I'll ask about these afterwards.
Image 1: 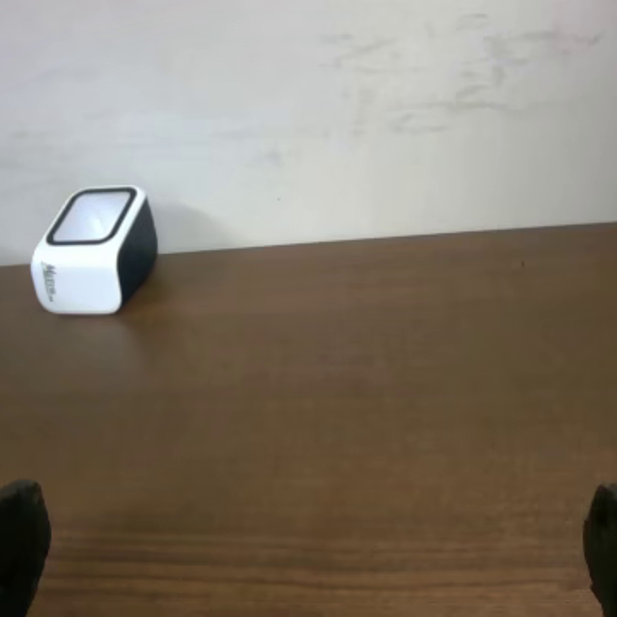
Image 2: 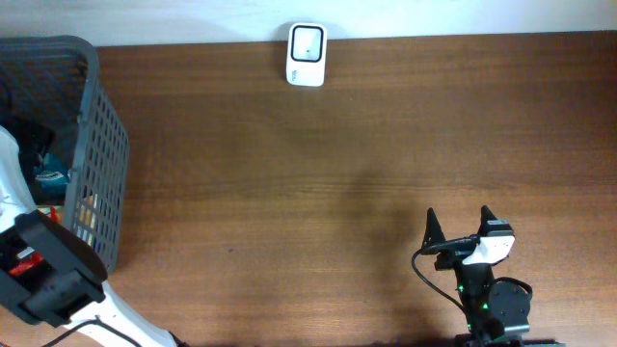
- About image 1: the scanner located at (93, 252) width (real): 4.6 inches
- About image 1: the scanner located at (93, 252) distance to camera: 20.0 inches
